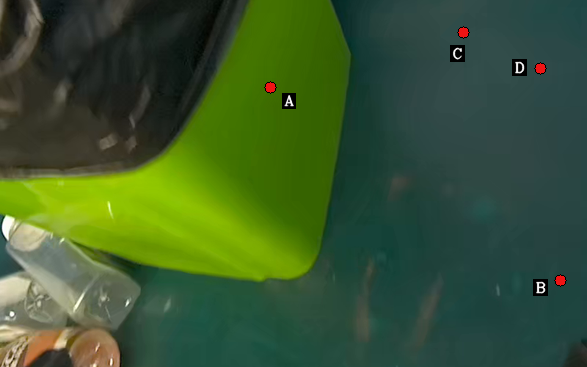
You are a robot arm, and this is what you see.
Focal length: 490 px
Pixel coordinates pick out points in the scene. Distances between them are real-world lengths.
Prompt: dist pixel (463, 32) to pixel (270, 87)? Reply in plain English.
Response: The estimated distance from pixel (270, 87) to pixel (463, 32) is 23.5 centimeters.

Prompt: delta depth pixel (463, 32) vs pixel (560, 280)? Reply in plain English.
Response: The front-to-back separation from pixel (560, 280) back to pixel (463, 32) is 9.8 centimeters.

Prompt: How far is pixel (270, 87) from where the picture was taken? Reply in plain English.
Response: The picture puts pixel (270, 87) at a depth of 31.5 centimeters.

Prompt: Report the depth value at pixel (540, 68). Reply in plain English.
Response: Pixel (540, 68) sits 41.0 centimeters from the camera.

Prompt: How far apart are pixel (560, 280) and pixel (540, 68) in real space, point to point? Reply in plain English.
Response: distance from pixel (560, 280) to pixel (540, 68) is roughly 16.6 centimeters

